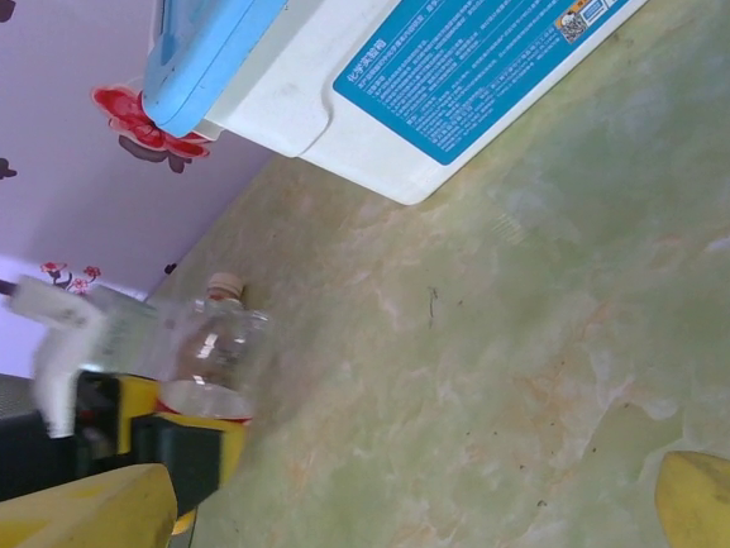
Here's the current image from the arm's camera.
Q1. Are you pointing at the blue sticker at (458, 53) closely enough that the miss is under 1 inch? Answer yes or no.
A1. No

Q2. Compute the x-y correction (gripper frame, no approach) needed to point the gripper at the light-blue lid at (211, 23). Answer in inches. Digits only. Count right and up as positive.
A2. (-3.2, 3.4)

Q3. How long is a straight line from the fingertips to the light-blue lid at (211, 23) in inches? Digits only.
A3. 7.9

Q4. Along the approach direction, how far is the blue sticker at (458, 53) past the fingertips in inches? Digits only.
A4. 8.6

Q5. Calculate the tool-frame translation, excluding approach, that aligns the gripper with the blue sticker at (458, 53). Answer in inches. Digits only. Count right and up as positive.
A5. (1.0, 3.0)

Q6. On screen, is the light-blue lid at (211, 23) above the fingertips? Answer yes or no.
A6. Yes

